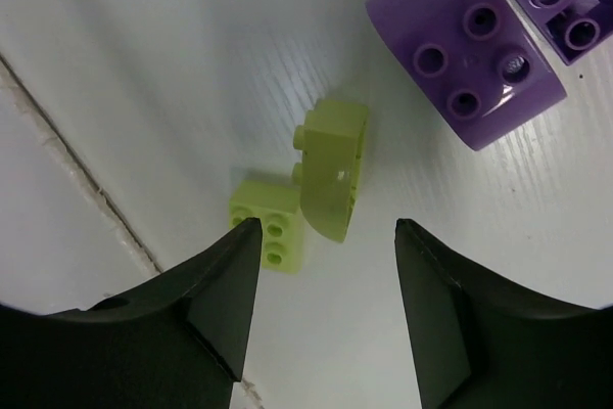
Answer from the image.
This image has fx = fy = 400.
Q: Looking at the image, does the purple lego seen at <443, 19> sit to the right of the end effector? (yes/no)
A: yes
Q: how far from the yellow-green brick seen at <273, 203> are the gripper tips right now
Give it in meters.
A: about 0.037 metres
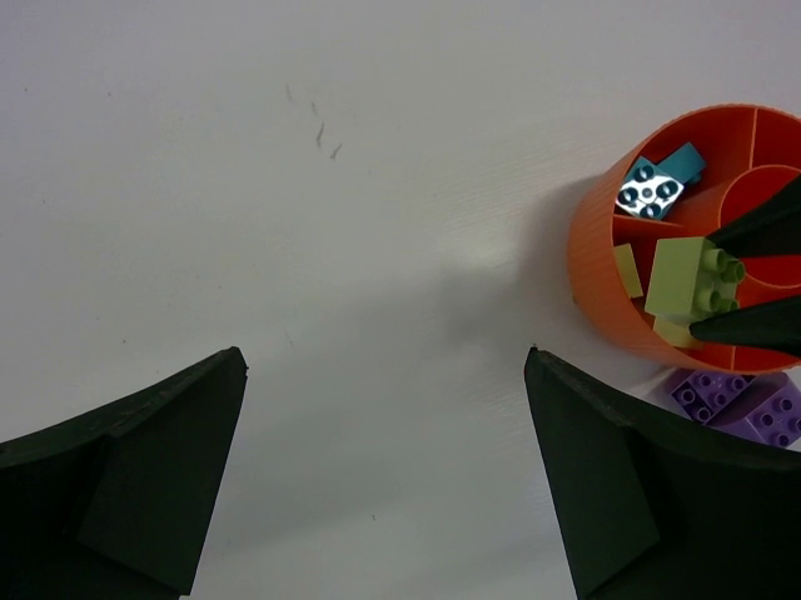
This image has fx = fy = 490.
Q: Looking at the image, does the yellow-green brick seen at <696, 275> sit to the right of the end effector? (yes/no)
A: yes
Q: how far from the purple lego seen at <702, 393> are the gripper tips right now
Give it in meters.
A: about 0.280 metres
